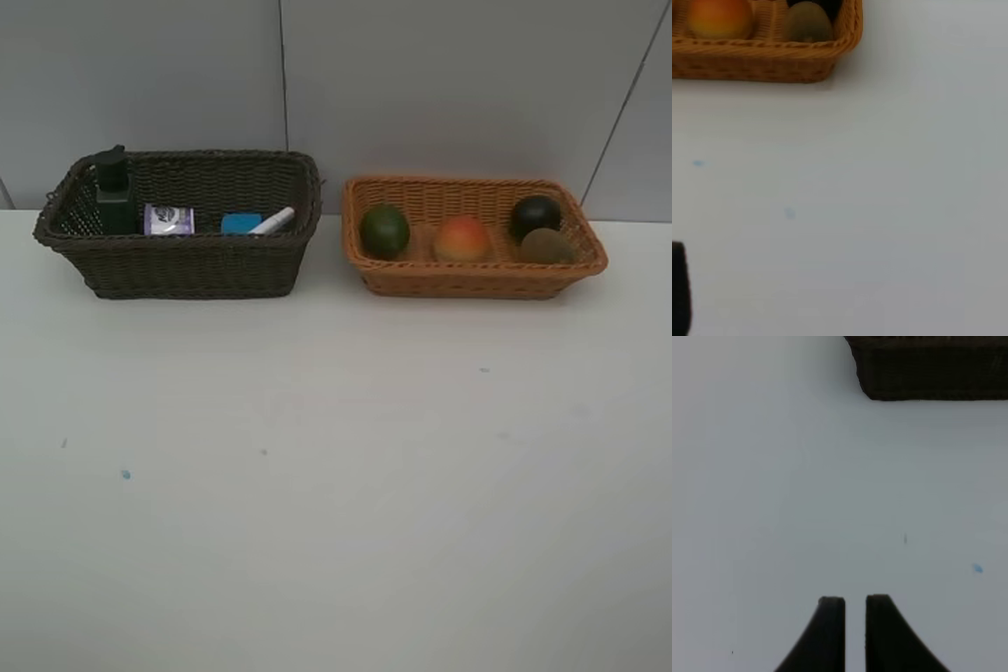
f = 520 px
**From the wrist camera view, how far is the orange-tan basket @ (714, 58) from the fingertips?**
approximately 37.7 cm

